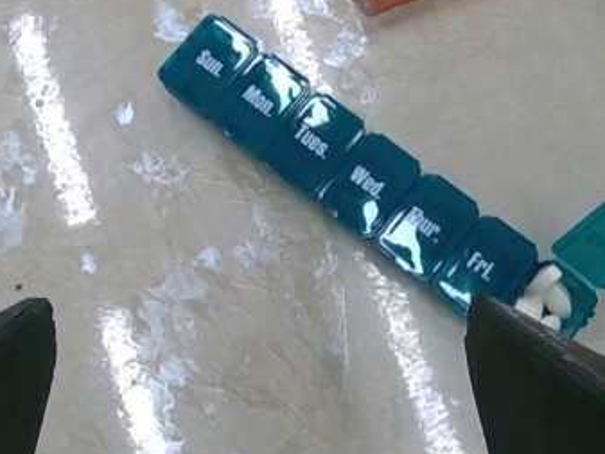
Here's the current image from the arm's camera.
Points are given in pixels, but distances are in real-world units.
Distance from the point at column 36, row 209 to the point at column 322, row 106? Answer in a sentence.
The estimated distance from the point at column 36, row 209 to the point at column 322, row 106 is 5.3 inches.

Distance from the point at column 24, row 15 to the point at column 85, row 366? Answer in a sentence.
The estimated distance from the point at column 24, row 15 to the point at column 85, row 366 is 6.6 inches.

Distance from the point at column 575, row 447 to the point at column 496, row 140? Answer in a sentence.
The estimated distance from the point at column 575, row 447 to the point at column 496, row 140 is 9.2 inches.

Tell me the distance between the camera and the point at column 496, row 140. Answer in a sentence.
By my estimate, the point at column 496, row 140 is 12.5 inches from the camera.

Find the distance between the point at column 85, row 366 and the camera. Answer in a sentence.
The camera depth at the point at column 85, row 366 is 11.9 inches.

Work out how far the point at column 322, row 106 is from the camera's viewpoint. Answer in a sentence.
Along the camera's viewing axis, the point at column 322, row 106 is 11.7 inches out.

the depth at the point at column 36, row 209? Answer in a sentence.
The point at column 36, row 209 is at a depth of 12.3 inches.

